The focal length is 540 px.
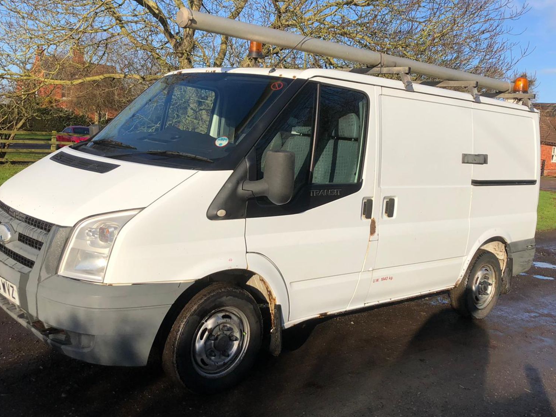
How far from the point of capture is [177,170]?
3.53m

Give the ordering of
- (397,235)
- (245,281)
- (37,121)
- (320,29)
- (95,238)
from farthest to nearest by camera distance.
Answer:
(37,121) → (320,29) → (397,235) → (245,281) → (95,238)

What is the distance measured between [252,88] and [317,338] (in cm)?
244

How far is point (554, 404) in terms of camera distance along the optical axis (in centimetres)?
415

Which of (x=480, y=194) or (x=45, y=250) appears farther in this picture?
(x=480, y=194)

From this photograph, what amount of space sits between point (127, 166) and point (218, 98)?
1.04 meters

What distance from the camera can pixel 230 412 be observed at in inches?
144

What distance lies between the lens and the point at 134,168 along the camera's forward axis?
3618 millimetres

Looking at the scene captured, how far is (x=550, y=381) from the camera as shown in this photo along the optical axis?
180 inches

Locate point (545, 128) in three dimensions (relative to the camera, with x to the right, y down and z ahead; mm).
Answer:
(25263, -7562, 49649)

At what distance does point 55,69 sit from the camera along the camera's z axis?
9761 millimetres

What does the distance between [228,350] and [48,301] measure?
49.5 inches

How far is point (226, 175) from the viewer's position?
11.7ft

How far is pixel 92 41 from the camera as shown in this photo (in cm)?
1019

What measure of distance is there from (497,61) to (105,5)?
8.27 m

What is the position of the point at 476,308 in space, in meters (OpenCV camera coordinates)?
(2.25, 1.13, 6.00)

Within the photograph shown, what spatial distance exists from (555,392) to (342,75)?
10.3 feet

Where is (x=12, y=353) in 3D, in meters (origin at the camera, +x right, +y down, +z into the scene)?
(-2.06, 1.13, 4.24)

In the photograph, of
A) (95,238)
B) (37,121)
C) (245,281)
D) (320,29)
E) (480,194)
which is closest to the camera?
(95,238)

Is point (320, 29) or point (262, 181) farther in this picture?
point (320, 29)

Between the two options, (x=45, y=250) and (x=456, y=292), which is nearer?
(x=45, y=250)

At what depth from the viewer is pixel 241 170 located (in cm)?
362

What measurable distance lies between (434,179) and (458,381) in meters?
1.78
